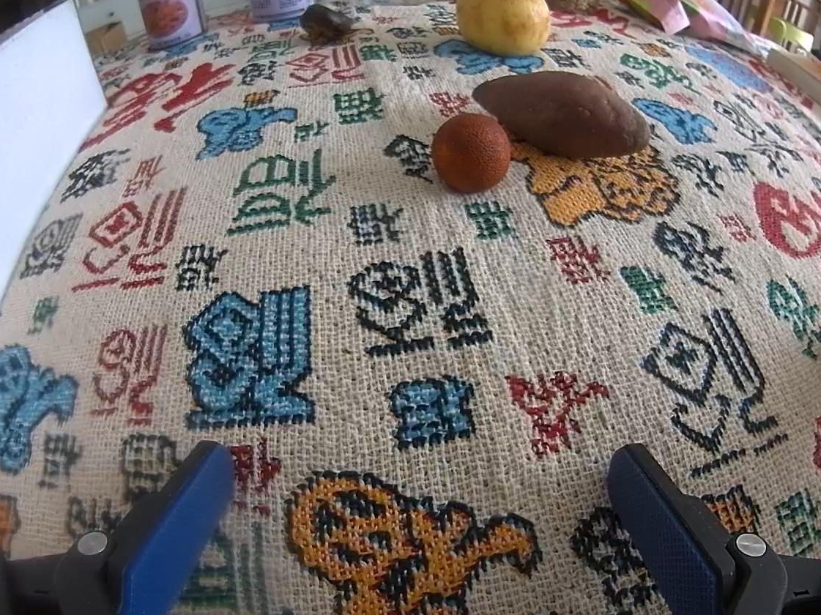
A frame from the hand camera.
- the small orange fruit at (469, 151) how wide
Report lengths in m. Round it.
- Around 0.03 metres
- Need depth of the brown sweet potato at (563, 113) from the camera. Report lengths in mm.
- Around 172 millimetres
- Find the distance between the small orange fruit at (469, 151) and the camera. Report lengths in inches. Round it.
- Around 6 inches
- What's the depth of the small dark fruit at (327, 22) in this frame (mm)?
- Around 279 millimetres
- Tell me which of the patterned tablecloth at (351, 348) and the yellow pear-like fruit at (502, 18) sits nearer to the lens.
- The patterned tablecloth
